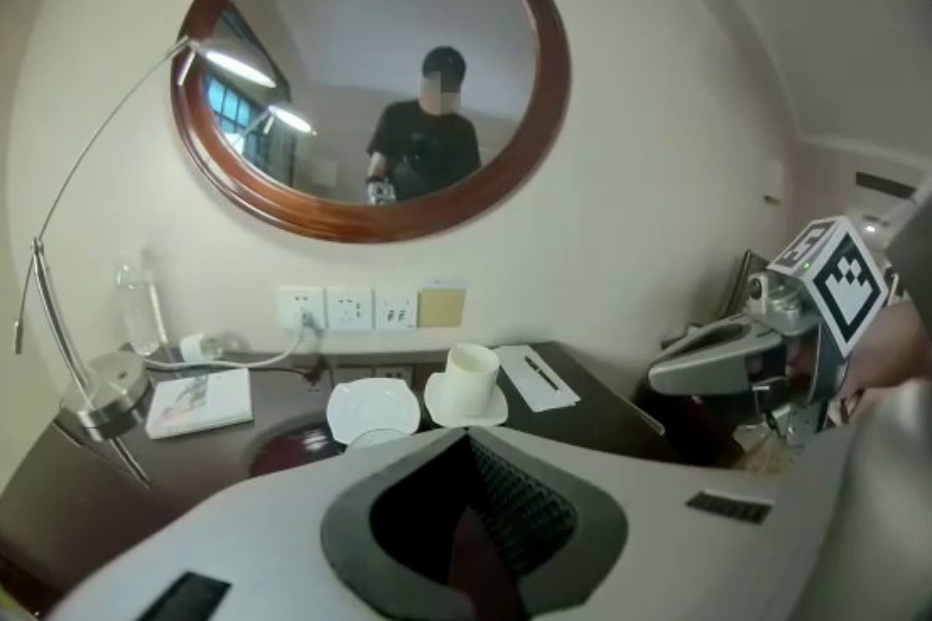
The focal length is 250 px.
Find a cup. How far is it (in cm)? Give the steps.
Location: (468, 385)
Edge pixels: (444, 375), (493, 385)
Size in pixels = √((493 − 444)² + (385 − 375)²) = 50 px
True size ≈ 7.8 cm
Depth = focal length × true size / size in pixels = 250 × 7.8 / 50 = 39.0 cm
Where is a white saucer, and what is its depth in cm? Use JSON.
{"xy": [495, 415], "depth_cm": 40.2}
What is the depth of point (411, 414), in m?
0.377
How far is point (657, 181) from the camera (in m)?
0.652
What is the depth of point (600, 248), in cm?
65.9
